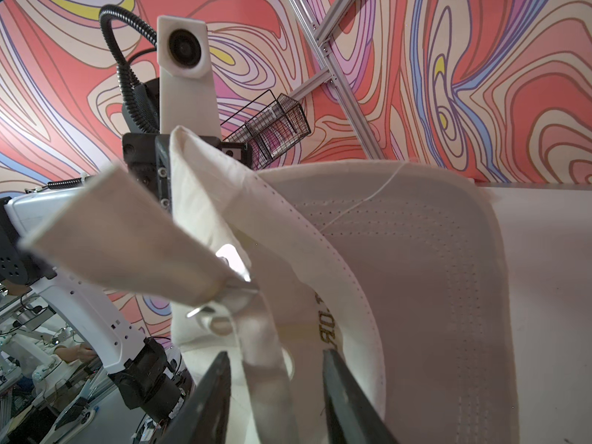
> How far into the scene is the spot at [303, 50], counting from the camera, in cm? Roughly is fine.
It's about 76 centimeters away.
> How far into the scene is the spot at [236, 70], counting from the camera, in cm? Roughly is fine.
It's about 72 centimeters away.
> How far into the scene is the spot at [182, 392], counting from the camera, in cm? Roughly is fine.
It's about 51 centimeters away.
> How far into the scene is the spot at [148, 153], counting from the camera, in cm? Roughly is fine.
It's about 19 centimeters away.
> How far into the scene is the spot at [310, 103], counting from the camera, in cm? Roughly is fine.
It's about 79 centimeters away.
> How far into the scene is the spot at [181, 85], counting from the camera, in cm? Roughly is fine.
It's about 19 centimeters away.
